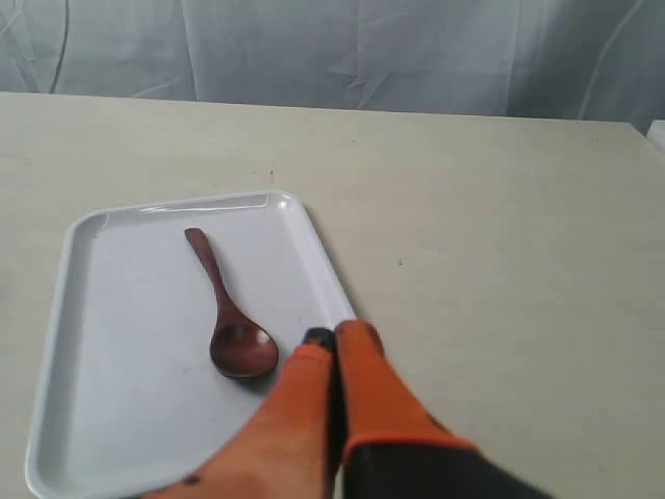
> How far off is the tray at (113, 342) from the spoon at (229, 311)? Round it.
around 3 in
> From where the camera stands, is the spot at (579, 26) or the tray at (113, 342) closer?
the tray at (113, 342)
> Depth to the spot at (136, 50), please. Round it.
around 31 in
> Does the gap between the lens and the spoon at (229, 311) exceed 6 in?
yes
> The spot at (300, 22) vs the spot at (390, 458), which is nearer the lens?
the spot at (390, 458)
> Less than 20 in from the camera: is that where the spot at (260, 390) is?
yes
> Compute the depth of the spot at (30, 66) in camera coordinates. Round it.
around 32 in
